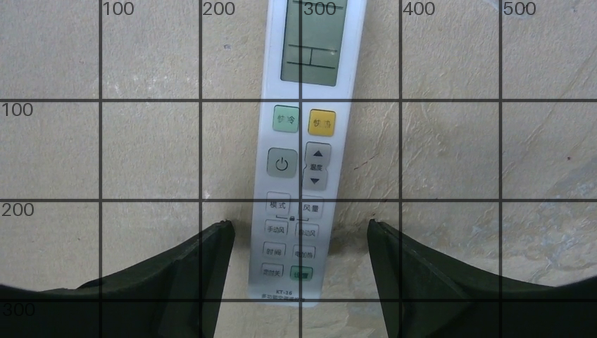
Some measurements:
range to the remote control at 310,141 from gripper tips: 47 millimetres.
